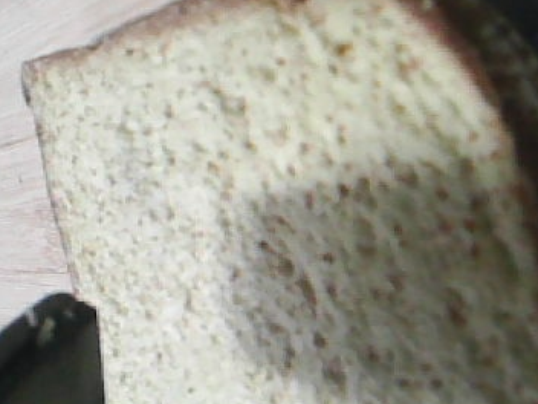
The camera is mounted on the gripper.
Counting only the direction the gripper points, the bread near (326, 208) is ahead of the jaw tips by 0.01 m.
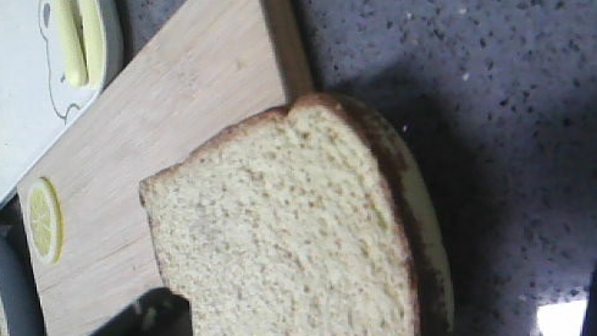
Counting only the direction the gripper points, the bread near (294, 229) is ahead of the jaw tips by 0.08 m.
